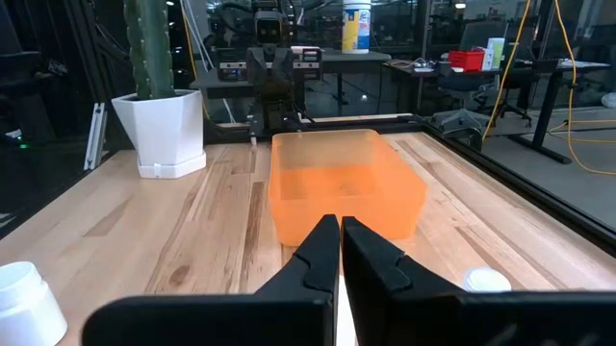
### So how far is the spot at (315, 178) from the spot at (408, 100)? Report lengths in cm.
244.2

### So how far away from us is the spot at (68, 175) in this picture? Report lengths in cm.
61.3

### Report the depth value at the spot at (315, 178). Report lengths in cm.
54.8

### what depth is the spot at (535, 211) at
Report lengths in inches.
16.7

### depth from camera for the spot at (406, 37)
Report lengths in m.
3.176

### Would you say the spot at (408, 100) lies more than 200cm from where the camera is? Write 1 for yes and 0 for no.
1

